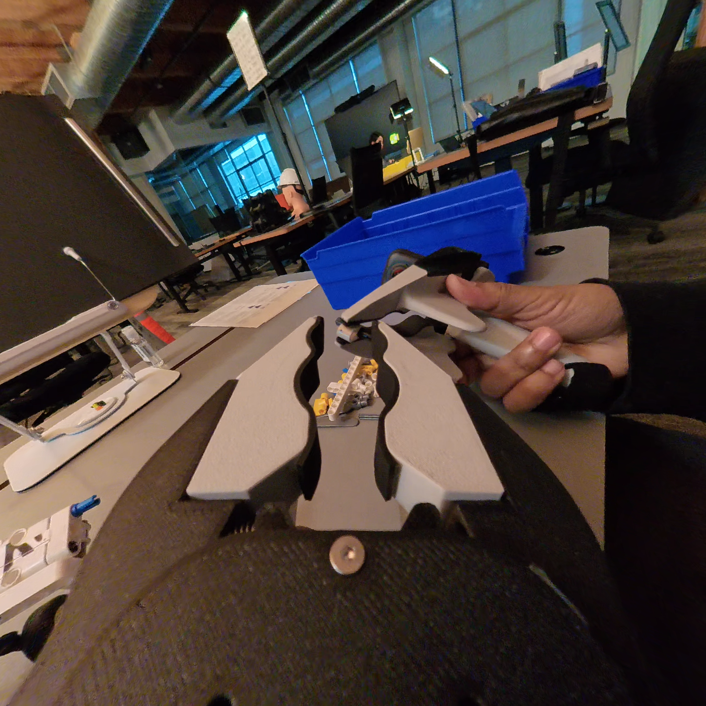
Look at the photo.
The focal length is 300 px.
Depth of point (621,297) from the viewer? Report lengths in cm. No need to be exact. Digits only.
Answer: 17
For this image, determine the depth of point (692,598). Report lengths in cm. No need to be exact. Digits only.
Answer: 12
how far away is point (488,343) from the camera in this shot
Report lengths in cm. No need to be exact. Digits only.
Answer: 20
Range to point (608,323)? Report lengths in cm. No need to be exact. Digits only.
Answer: 18
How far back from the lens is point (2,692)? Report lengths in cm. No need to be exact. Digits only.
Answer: 17
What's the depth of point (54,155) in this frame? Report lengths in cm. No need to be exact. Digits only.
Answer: 40
